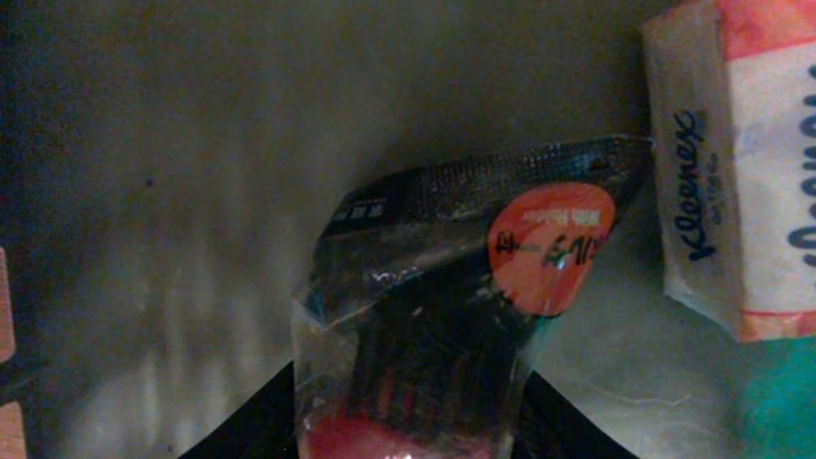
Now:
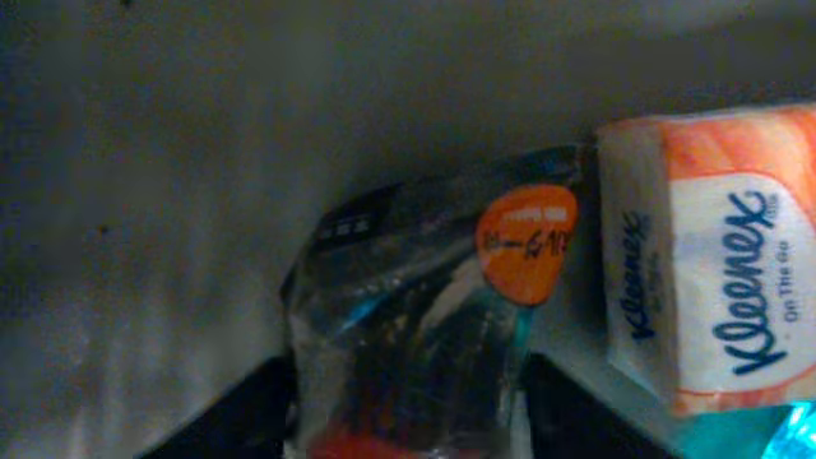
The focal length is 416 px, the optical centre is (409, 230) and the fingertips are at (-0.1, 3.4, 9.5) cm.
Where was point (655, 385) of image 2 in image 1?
[718, 311]
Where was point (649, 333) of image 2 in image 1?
[709, 251]
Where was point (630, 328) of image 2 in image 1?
[687, 249]
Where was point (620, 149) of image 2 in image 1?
[667, 38]
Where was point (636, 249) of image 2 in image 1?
[692, 155]
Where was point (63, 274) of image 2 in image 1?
[119, 226]
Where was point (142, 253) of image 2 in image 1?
[184, 204]
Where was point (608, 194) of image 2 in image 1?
[657, 96]
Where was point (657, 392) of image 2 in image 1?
[720, 318]
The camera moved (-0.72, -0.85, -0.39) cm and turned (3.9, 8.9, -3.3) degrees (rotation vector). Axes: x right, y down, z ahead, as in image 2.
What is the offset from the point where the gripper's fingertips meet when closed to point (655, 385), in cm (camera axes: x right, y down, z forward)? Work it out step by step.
Same point in image 1: (718, 311)
Lens distortion: small
Without the rotation = (718, 311) rotated by (-3.9, -8.9, 3.3) degrees = (626, 346)
Shift in y = 346 − 385 = -39 px
Pixels from centre = 346 − 230 = 116 px
Depth = (focal length × move down − pixels from centre × move ahead) ÷ shift = (416 × (-0.85) − 116 × (-0.39)) ÷ (-39) = (-353.6 − (-45.24)) ÷ (-39) = -308.36 ÷ (-39) = 7.9 cm
Right of the camera = (x − centre x) × depth ÷ focal length = (655 − 409) × 7.9 ÷ 416 = 4.7 cm
Down from the camera = (y − centre y) × depth ÷ focal length = (385 − 230) × 7.9 ÷ 416 = 2.9 cm
From the fingertips = (right, down, depth) − fingertips = (4.7, 2.9, 7.9) − (-0.1, 3.4, 9.5) = (4.8, -0.5, -1.6) cm
If I closed now, would that point be between the fingertips? maybe
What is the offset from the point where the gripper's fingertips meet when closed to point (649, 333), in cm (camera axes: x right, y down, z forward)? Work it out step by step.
Same point in image 1: (709, 251)
Lens distortion: small
Without the rotation = (709, 251) rotated by (-3.9, -8.9, 3.3) degrees = (619, 290)
Shift in y = 290 − 333 = -43 px
Pixels from centre = 290 − 230 = 60 px
Depth = (focal length × move down − pixels from centre × move ahead) ÷ shift = (416 × (-0.85) − 60 × (-0.39)) ÷ (-43) = (-353.6 − (-23.4)) ÷ (-43) = -330.2 ÷ (-43) = 7.7 cm
Right of the camera = (x − centre x) × depth ÷ focal length = (649 − 409) × 7.7 ÷ 416 = 4.4 cm
Down from the camera = (y − centre y) × depth ÷ focal length = (333 − 230) × 7.7 ÷ 416 = 1.9 cm
From the fingertips = (right, down, depth) − fingertips = (4.4, 1.9, 7.7) − (-0.1, 3.4, 9.5) = (4.5, -1.5, -1.8) cm
If I closed now, would that point be between the fingertips? no
